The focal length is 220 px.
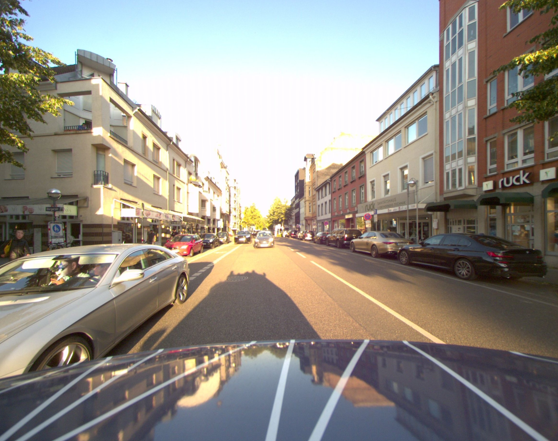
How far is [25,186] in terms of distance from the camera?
14495 mm

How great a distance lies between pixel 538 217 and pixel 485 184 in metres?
2.50

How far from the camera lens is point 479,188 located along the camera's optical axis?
10.2 metres

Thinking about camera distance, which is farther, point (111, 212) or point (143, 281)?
point (111, 212)

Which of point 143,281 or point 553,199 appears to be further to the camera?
point 553,199

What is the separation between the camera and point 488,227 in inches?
387

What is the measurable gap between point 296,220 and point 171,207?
5117 cm

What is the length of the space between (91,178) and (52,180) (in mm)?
2582

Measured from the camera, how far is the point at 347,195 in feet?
93.4

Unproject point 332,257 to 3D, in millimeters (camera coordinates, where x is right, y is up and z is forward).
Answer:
(3101, -2152, 12336)

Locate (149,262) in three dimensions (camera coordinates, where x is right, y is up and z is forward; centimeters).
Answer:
(-239, -79, 421)

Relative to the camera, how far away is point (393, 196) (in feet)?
57.7

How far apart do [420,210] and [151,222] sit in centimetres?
2055

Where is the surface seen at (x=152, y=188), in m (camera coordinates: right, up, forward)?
(-10.57, 2.65, 19.35)

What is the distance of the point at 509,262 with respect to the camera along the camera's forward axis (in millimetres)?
5359

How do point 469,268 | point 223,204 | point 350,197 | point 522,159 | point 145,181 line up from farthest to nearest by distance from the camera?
point 223,204, point 350,197, point 145,181, point 522,159, point 469,268

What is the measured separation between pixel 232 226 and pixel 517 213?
193 ft

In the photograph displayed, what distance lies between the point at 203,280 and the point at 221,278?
0.59 m

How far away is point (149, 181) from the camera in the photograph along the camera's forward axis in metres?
18.9

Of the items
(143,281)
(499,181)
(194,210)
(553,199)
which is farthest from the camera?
(194,210)

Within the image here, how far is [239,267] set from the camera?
9.81 meters

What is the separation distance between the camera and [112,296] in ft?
8.96

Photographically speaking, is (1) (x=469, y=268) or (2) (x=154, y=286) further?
(1) (x=469, y=268)
